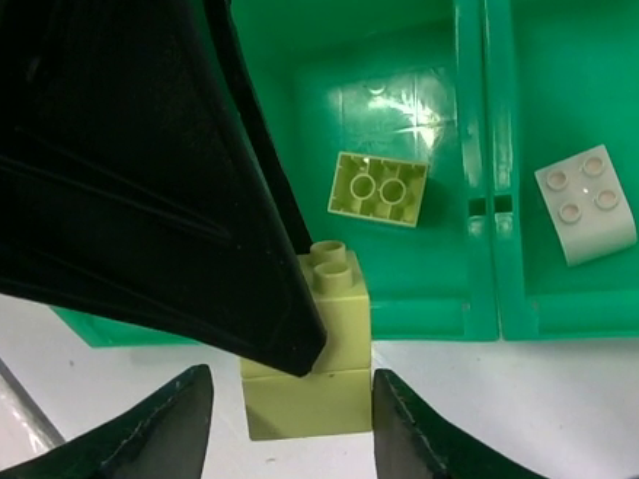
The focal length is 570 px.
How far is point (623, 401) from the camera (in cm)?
27.5
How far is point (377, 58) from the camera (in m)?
0.311
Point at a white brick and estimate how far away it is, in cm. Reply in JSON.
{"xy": [585, 204], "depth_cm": 25.8}
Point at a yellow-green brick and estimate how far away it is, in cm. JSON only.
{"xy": [379, 189], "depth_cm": 29.0}
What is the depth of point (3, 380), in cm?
42.2
